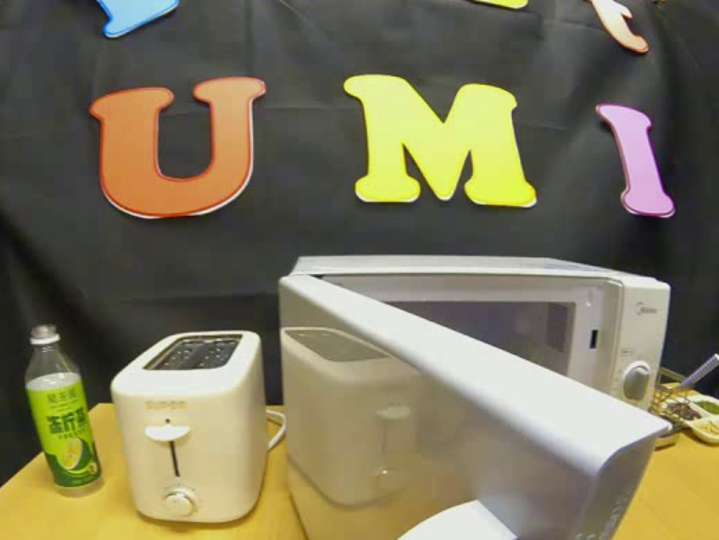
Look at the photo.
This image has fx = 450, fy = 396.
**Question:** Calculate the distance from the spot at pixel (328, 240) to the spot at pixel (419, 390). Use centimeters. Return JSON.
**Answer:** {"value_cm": 58.3}

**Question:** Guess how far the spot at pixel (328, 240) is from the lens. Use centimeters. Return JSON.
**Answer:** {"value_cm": 72.5}

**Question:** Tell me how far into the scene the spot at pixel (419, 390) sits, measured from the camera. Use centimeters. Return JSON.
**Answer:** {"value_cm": 15.5}

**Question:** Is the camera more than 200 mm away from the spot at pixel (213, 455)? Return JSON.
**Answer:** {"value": true}

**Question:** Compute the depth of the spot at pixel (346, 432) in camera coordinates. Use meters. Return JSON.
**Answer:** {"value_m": 0.223}

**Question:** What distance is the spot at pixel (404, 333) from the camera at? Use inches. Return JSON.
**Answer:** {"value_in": 7.2}

